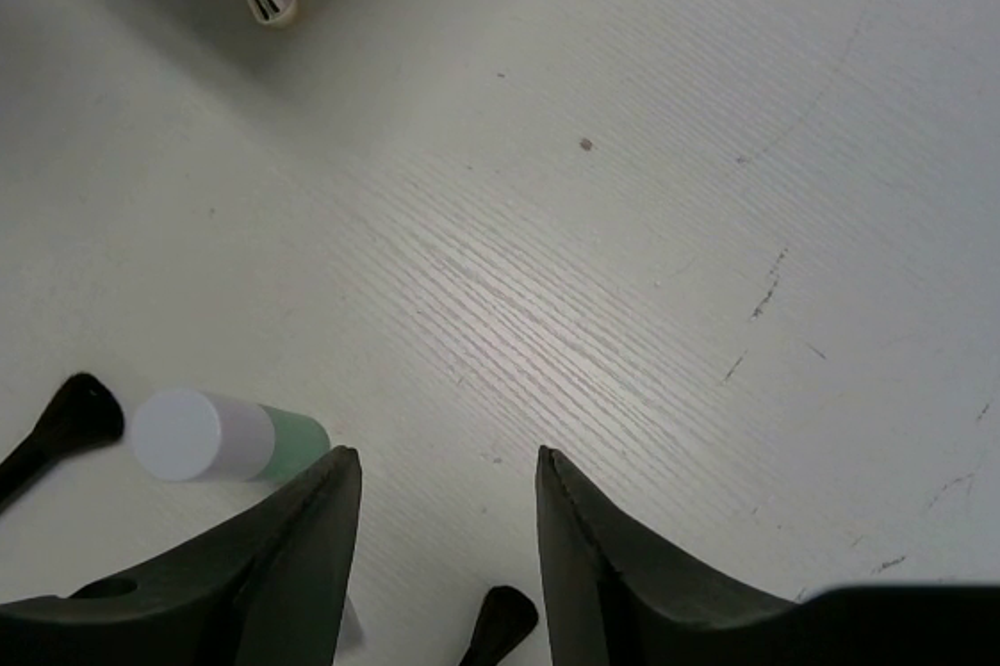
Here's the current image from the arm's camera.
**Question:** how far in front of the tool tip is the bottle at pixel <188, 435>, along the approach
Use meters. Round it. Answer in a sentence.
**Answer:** Moving straight along its axis, the tool tip reaches the level of the bottle at pixel <188, 435> after 0.04 meters.

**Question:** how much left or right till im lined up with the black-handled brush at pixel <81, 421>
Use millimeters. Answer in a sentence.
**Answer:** The left/right gap between the gripper fingers and the black-handled brush at pixel <81, 421> measures 183 millimeters to the left.

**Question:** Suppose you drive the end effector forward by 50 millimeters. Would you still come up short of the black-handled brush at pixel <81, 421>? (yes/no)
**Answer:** yes

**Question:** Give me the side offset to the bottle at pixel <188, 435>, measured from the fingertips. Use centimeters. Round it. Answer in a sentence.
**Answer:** The left/right displacement of the bottle at pixel <188, 435> relative to the tool tip is 8 centimeters to the left.

